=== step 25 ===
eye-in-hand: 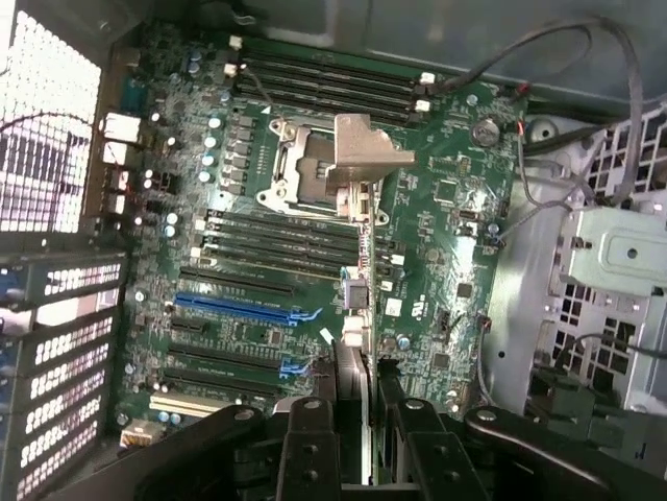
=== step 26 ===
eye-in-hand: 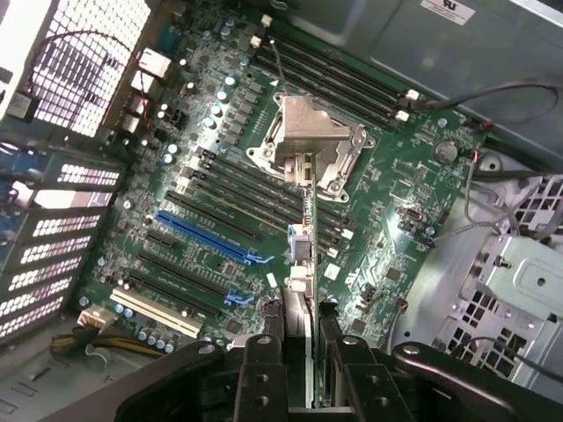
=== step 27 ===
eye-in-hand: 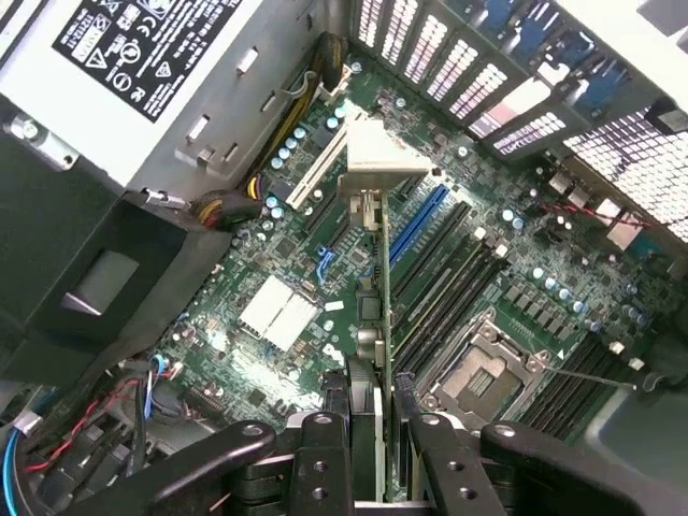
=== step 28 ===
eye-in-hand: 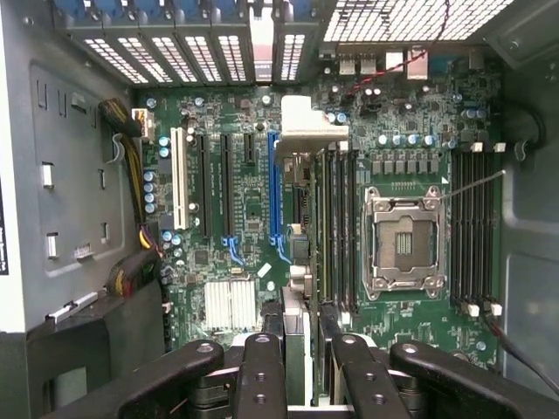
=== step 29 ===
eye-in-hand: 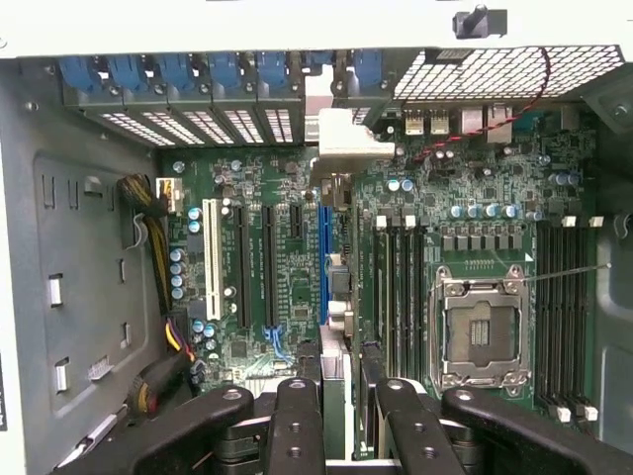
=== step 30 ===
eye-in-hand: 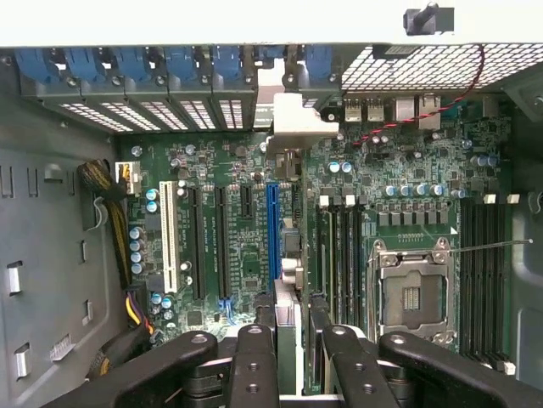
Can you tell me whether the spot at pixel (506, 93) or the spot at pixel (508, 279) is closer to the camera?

spot at pixel (506, 93)

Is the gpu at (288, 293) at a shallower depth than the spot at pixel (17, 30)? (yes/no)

no

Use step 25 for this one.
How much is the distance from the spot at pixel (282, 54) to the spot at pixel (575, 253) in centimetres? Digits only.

24

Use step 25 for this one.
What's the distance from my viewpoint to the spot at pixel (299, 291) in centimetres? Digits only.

32

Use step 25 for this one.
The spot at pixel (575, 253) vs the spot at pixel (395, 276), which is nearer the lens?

spot at pixel (575, 253)

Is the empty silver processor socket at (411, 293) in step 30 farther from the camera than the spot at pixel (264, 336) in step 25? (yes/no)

no

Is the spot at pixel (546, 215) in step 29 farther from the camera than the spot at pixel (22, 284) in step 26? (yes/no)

yes

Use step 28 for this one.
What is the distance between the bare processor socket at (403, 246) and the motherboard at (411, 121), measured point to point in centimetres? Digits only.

11

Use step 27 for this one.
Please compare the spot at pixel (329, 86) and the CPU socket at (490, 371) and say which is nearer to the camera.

spot at pixel (329, 86)

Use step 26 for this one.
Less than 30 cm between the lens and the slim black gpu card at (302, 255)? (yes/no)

yes

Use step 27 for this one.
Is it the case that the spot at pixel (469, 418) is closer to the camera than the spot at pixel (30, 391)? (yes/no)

no

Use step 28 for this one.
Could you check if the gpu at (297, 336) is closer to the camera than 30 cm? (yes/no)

yes

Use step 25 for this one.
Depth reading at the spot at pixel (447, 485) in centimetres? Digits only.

7

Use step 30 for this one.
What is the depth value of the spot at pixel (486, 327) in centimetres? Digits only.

28

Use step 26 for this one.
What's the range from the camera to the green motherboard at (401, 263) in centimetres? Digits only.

32

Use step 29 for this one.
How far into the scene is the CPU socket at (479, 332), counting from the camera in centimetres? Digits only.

29

